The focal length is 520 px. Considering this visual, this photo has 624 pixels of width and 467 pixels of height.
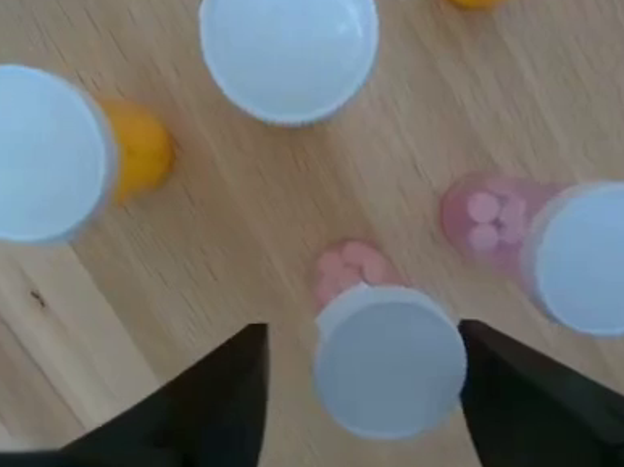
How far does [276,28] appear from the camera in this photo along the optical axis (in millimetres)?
76

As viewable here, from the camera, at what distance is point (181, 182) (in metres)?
0.140

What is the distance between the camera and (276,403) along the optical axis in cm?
15.3

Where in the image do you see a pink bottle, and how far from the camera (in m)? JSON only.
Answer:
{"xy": [389, 363], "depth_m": 0.087}

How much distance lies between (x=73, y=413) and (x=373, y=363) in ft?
0.919

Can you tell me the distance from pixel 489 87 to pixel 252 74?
0.277ft

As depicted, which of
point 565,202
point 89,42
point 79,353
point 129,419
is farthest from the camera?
point 79,353

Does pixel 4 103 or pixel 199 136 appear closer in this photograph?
pixel 4 103

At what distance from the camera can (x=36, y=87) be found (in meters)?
0.076

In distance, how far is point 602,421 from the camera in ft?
0.207

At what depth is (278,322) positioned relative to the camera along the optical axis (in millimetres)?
148

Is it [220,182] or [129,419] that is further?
[220,182]

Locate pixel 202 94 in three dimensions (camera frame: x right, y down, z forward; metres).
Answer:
(-0.028, -0.036, 0.136)

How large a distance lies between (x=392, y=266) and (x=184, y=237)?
0.058 m

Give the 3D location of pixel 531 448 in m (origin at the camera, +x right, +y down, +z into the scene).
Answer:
(0.031, 0.031, 0.073)

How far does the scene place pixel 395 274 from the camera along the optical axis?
147 mm

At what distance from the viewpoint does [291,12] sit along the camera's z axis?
0.249ft

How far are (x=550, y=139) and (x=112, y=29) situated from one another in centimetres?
11.8
